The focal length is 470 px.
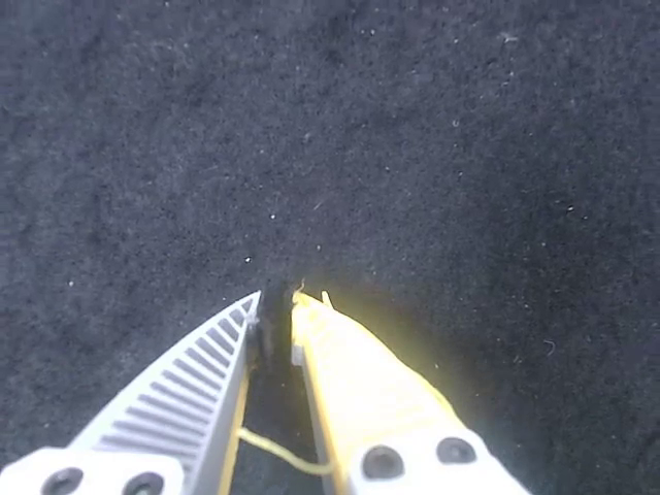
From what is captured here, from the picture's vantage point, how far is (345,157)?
0.127 meters

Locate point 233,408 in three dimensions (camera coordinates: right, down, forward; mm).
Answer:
(-17, 34, 96)

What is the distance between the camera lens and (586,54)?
0.131m

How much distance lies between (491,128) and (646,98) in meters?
0.046

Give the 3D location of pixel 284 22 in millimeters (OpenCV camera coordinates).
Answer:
(-9, -58, 124)

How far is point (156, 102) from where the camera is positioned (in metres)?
0.123

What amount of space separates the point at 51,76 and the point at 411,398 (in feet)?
0.380

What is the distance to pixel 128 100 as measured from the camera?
0.122 metres

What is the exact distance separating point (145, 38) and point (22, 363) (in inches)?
3.56

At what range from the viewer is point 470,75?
12.9 cm

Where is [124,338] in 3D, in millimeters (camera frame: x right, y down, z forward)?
(-51, 26, 125)

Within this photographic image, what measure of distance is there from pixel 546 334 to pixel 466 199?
4.5cm

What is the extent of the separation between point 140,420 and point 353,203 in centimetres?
7.4

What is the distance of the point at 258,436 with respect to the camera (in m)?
0.127

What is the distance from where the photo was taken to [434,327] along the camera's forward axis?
0.434 feet

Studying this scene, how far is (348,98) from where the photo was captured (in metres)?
0.126

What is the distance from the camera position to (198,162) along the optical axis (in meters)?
0.124

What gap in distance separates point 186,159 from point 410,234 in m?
0.064
